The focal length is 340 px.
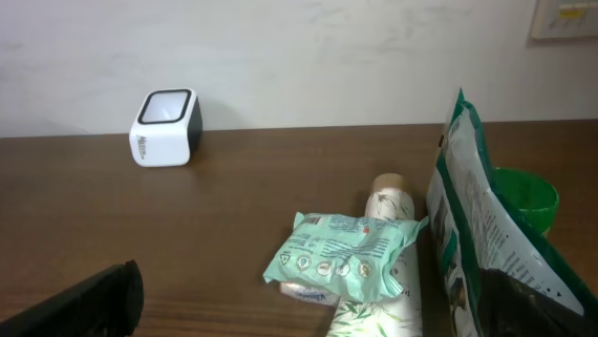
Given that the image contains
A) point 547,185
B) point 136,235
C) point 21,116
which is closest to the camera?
point 547,185

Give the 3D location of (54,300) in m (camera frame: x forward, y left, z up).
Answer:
(0.072, 0.052, -0.028)

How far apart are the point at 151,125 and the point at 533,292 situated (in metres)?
0.526

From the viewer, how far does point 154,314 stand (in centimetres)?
29.7

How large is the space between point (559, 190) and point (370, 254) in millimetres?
319

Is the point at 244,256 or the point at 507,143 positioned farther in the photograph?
the point at 507,143

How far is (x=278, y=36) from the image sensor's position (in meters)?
0.556

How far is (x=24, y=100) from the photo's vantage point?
0.649m

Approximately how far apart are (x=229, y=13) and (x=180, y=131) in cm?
20.8

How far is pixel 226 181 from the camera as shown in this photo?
48.2cm

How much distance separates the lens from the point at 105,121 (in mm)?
659

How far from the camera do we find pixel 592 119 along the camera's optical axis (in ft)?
1.943

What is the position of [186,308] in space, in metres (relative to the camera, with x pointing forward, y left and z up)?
(0.300, 0.099, -0.122)

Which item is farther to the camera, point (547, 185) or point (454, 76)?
point (454, 76)

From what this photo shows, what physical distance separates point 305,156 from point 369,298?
308mm

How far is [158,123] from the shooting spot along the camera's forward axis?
0.519 metres

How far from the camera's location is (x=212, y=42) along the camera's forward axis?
0.569 metres

